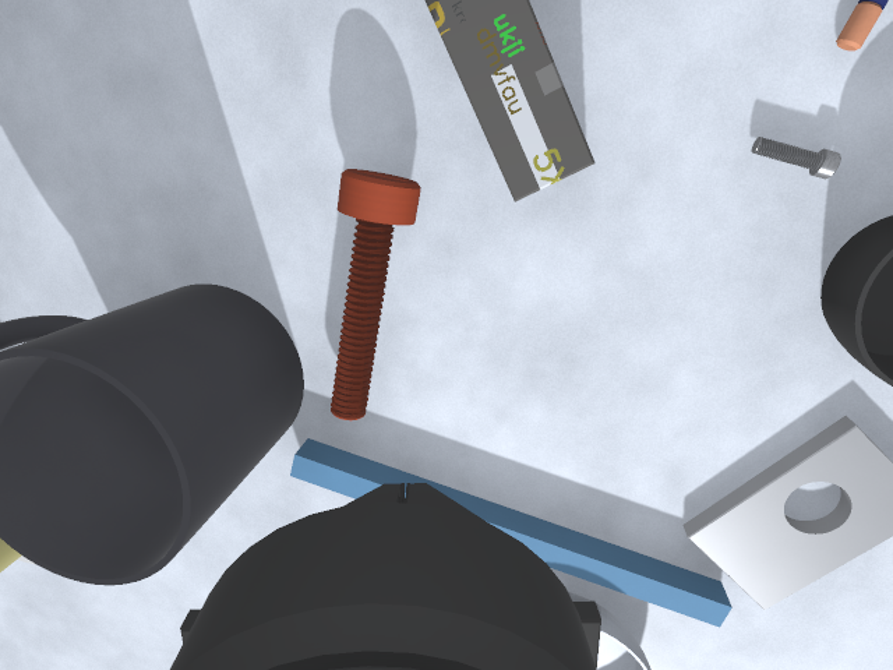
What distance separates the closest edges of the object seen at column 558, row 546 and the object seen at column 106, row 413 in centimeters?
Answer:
1 cm
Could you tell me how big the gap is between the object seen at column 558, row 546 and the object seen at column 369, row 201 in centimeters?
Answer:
3 cm
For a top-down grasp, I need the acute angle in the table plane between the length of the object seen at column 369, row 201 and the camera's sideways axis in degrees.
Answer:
79 deg
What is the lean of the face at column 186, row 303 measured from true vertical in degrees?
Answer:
1 deg
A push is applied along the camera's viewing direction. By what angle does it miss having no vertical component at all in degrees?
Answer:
70 deg
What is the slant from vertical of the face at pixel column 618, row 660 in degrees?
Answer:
90 deg
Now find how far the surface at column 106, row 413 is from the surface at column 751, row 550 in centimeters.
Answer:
29 cm
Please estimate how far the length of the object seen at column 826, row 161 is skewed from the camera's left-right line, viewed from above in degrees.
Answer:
15 deg
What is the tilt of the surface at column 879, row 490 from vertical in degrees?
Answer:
90 deg
